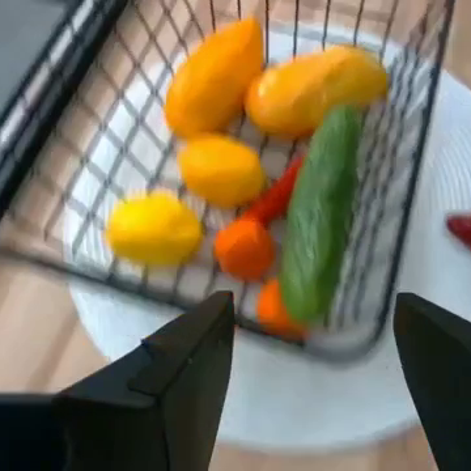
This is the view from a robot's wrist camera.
Query: 2.1 cm of clearance, enough for the long green cucumber near [319, 216]? Return a boolean.
Result: False
Query: Let me know the depth of the basket near [21, 172].
Result: About 33.9 cm.
Query: Need the long green cucumber near [319, 216]'s length.
Result: About 15.8 cm.
